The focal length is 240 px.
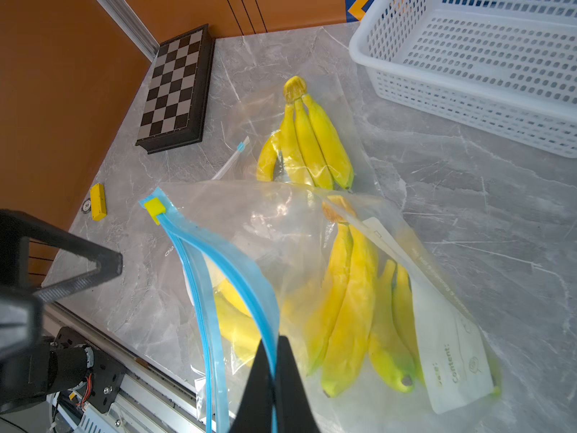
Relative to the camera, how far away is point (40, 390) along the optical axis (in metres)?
0.360

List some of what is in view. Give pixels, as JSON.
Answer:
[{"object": "clear zip-top bag", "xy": [273, 239]}]

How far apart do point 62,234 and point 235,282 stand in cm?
14.5

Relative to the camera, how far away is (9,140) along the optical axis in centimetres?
49.7

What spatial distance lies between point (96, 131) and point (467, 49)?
0.865 meters

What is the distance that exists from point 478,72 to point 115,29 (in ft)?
2.886

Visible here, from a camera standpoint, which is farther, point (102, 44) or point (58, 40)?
point (102, 44)

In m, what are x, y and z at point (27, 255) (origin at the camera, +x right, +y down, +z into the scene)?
(-0.175, 0.024, 0.153)

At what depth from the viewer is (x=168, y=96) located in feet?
1.854

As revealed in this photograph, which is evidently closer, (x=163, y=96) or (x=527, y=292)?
(x=527, y=292)

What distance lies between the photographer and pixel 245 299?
0.297 feet

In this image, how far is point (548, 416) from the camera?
0.268m

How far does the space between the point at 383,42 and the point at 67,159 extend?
767 mm

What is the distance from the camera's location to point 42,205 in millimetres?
564

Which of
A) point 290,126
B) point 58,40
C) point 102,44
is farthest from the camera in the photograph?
point 102,44

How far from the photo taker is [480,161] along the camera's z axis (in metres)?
0.359

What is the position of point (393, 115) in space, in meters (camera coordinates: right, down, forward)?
(0.177, -0.160, 0.419)

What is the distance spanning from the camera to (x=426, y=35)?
44.3 cm
